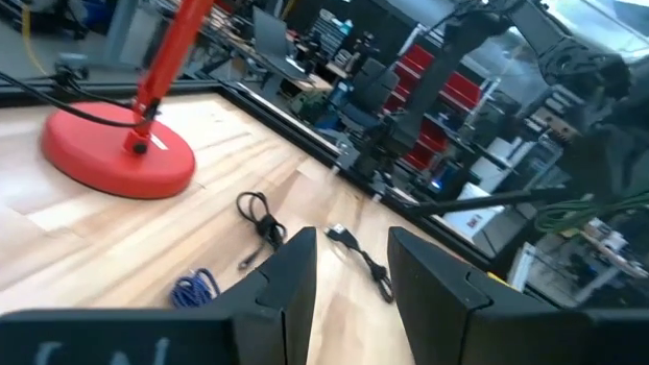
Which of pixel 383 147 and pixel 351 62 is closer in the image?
pixel 383 147

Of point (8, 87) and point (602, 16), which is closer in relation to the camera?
point (8, 87)

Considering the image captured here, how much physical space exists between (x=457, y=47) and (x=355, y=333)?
0.542 meters

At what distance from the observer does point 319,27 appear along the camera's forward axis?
194.05 inches

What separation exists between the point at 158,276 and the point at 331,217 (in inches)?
12.10

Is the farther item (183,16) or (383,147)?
(383,147)

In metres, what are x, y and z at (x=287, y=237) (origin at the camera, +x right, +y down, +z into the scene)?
(-0.047, 0.070, 0.432)

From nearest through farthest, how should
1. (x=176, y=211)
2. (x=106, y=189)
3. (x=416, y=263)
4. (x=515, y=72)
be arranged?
(x=416, y=263), (x=106, y=189), (x=176, y=211), (x=515, y=72)

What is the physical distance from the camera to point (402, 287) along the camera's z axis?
0.300 ft

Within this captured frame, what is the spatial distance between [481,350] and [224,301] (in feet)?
0.148

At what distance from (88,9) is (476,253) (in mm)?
3345

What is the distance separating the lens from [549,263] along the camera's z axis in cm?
458.4

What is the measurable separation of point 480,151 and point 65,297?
193.53 inches

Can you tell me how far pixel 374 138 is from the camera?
0.713m

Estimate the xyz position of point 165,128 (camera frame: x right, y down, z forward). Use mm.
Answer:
(-203, -68, 429)

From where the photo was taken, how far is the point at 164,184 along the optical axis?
13.89 inches

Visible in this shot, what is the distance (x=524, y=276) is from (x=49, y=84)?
2.746 ft

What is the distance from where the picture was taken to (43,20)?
241.6cm

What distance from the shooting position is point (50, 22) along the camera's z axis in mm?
2467

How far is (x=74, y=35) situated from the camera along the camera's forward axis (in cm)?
271.4

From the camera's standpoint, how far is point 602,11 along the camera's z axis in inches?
151.85

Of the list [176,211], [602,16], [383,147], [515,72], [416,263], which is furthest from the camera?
[515,72]

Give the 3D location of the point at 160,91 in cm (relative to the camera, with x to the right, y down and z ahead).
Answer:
(-15.8, -8.8, 32.5)
